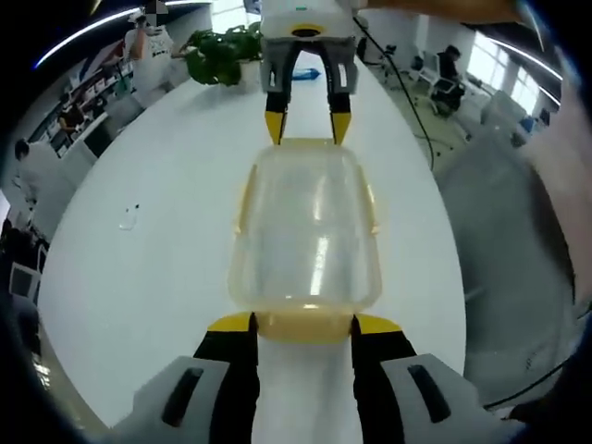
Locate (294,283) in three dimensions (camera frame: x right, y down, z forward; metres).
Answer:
(-0.008, 0.065, 0.200)

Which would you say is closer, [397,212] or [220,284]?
[220,284]

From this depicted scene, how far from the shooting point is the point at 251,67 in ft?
1.637

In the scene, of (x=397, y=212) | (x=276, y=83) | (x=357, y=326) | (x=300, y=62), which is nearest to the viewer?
(x=357, y=326)

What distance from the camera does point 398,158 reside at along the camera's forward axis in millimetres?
350

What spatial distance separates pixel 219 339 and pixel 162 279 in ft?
0.725

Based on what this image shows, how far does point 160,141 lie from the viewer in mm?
433

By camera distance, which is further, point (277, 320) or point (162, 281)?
point (162, 281)

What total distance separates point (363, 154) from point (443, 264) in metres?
0.243

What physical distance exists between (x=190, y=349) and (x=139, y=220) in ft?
0.841

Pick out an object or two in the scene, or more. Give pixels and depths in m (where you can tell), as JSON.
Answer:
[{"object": "clear plastic container", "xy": [305, 231]}, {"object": "white table", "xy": [129, 296]}, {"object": "potted plant", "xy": [217, 54]}, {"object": "yellow side latches", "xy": [242, 199]}, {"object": "yellow end latch", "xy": [305, 329], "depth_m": 0.112}]

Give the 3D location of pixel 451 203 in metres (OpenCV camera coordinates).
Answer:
(0.305, -0.039, 0.313)

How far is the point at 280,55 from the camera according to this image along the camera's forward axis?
0.458 feet

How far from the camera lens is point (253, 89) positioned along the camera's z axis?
0.573 m

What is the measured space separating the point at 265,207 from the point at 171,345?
224 mm

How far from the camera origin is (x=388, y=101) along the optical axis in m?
0.529

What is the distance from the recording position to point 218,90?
0.633 m

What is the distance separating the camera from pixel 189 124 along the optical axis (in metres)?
0.464
